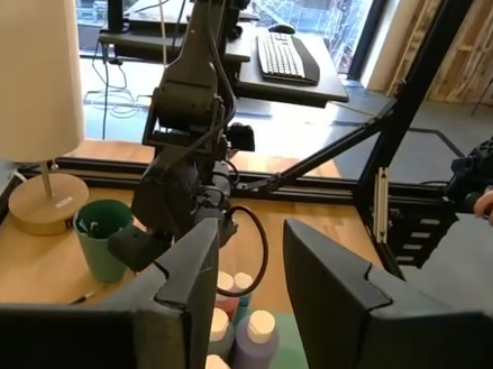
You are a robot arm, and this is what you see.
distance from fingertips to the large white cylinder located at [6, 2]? ~43.3cm
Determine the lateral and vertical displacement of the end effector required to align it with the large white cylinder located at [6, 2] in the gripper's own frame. left: 24.5cm, then up: 9.5cm
